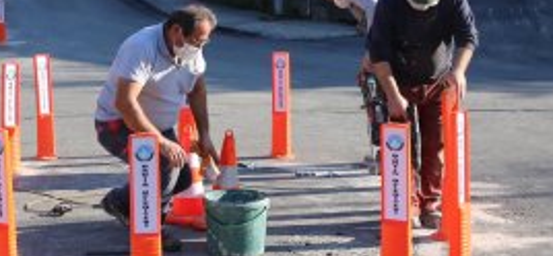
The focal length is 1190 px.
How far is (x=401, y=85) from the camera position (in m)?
7.66

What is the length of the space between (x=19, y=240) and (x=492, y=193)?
3.51 m

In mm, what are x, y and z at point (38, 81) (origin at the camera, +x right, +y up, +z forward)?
(-2122, 411, 10439)

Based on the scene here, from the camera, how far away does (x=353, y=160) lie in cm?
1021

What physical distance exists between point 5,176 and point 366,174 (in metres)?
4.17

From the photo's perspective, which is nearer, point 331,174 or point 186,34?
point 186,34

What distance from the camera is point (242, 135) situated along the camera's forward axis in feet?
38.0

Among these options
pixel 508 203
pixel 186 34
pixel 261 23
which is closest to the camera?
pixel 186 34

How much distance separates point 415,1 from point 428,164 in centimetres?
113

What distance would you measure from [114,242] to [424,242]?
1.93 meters

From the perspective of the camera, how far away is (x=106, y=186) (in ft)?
30.2

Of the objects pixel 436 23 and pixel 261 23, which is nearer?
pixel 436 23

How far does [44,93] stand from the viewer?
10380 millimetres

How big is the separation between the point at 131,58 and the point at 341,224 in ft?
6.70

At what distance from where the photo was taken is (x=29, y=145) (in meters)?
11.1

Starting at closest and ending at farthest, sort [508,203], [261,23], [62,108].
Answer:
1. [508,203]
2. [62,108]
3. [261,23]

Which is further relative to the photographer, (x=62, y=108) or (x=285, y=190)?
(x=62, y=108)

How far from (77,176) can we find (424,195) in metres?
3.14

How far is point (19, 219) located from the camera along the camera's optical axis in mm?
8119

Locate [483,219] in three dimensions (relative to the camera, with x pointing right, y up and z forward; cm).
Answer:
(137, -61, 810)

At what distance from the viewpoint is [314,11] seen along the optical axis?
25.7m

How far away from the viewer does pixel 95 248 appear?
7.37 m

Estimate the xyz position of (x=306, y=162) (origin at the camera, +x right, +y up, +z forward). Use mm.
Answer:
(248, -287, 10145)
